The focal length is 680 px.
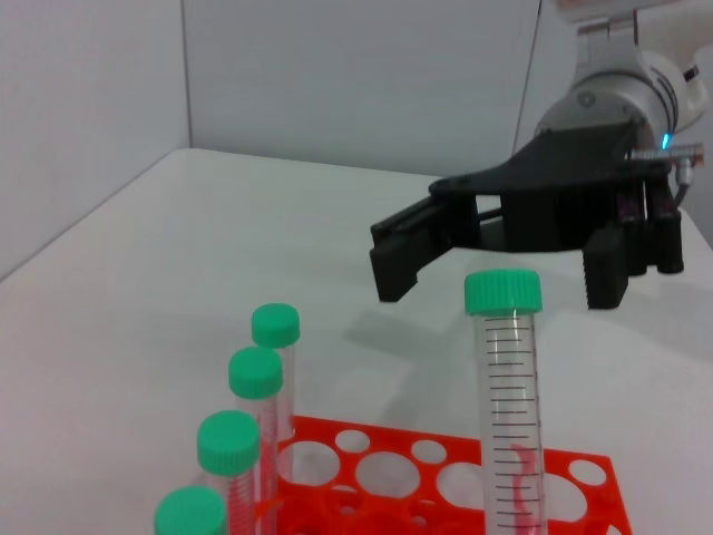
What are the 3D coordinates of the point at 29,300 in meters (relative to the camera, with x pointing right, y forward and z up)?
(-0.228, 0.488, -0.021)

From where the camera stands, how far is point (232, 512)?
228 millimetres

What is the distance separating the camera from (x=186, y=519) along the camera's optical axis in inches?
7.55

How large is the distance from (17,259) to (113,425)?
0.210 m

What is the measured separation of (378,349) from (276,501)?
19.6 centimetres

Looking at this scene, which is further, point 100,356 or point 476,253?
point 476,253

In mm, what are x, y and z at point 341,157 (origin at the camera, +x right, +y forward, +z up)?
(-9, 782, 130)

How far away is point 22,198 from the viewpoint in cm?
52.0

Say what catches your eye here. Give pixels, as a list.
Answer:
- held tube (510, 412)

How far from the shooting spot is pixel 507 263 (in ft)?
1.975

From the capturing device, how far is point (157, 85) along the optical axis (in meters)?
0.700

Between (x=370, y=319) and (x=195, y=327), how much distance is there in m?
0.126

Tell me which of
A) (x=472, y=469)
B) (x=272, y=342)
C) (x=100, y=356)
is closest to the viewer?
(x=272, y=342)

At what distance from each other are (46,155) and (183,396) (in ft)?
0.822

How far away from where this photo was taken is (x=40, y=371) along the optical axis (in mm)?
421

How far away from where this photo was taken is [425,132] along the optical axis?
75.5 cm

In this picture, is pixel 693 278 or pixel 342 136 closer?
pixel 693 278

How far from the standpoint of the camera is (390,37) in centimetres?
71.0
